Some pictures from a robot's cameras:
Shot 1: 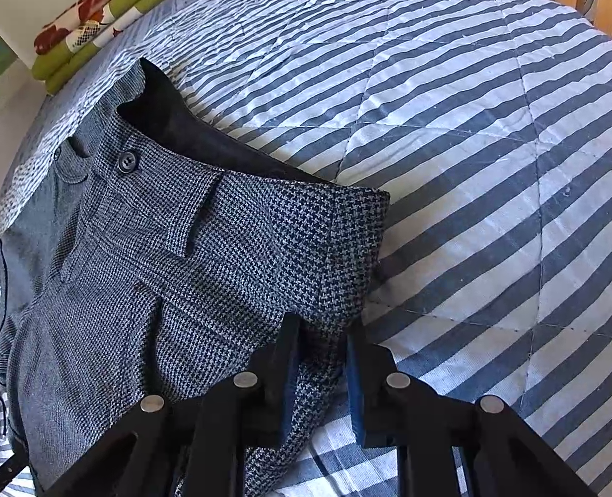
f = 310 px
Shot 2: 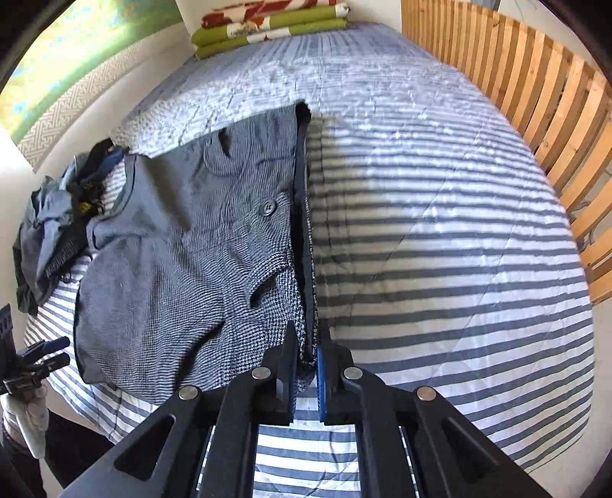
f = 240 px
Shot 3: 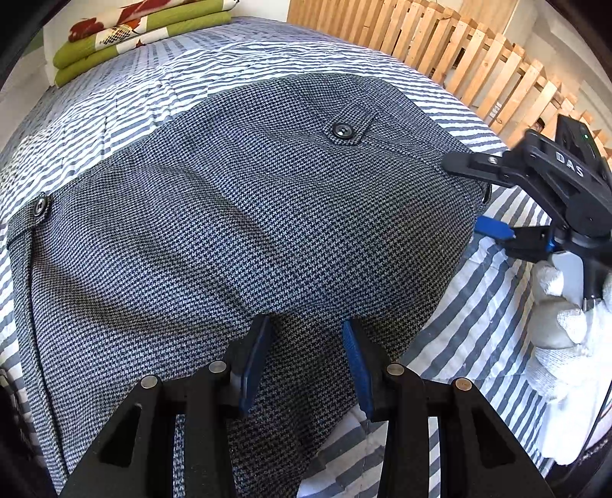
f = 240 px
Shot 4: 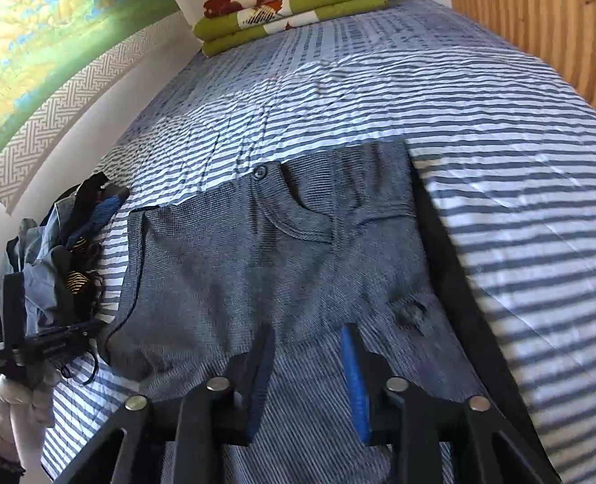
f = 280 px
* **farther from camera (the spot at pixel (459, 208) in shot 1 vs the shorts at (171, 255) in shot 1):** the shorts at (171, 255) in shot 1
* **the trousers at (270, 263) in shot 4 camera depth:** 255 mm
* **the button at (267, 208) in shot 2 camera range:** 231 mm
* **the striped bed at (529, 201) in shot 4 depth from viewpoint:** 205 mm
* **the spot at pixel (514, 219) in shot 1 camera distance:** 111 mm
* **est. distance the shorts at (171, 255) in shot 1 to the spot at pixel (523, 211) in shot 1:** 181 mm
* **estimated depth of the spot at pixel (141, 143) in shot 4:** 646 mm
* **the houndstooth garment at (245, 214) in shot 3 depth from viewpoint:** 123 mm
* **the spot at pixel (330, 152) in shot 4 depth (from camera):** 278 mm
